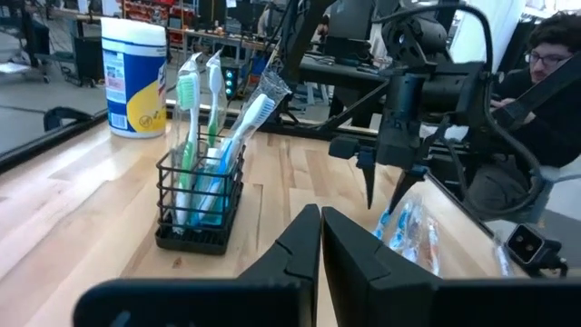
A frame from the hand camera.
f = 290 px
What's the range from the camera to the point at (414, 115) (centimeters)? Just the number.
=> 40.1
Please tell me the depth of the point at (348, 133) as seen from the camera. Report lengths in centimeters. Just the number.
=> 95.0
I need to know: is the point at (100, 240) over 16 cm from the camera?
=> Yes
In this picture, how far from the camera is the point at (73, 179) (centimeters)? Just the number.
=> 50.1
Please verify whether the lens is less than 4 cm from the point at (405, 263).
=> No
